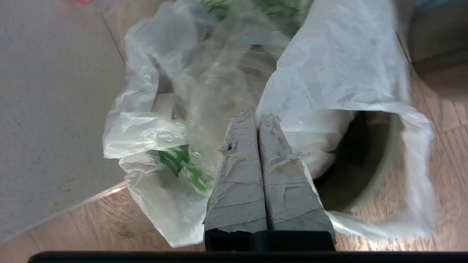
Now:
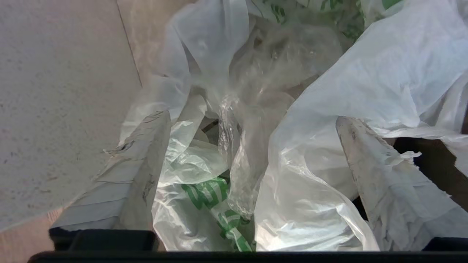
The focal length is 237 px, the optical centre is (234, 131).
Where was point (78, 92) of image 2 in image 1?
[80, 103]
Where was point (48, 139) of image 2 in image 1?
[61, 147]
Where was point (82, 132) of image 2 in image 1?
[89, 137]
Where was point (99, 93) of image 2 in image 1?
[99, 102]
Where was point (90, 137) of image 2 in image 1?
[96, 142]
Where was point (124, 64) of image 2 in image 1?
[118, 72]
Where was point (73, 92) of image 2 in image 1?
[76, 104]
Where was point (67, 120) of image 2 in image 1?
[74, 129]
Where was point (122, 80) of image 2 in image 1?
[118, 87]
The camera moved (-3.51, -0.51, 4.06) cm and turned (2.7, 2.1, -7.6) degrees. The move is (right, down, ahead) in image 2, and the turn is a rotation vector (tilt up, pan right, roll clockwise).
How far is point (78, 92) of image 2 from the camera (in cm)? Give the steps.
Match in image 1: (80, 103)
Lens distortion: small
Without the rotation = (80, 103) rotated by (-2.7, -2.1, 7.6) degrees = (73, 93)
Shift in x = 73 - 78 = -5 px, too small to triangulate
Depth ≈ 35.1 cm
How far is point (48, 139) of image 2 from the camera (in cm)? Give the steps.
Match in image 1: (61, 147)
Lens distortion: small
Without the rotation = (61, 147) rotated by (-2.7, -2.1, 7.6) degrees = (46, 134)
Shift in y = 134 - 139 = -5 px, too small to triangulate
Depth ≈ 29.2 cm
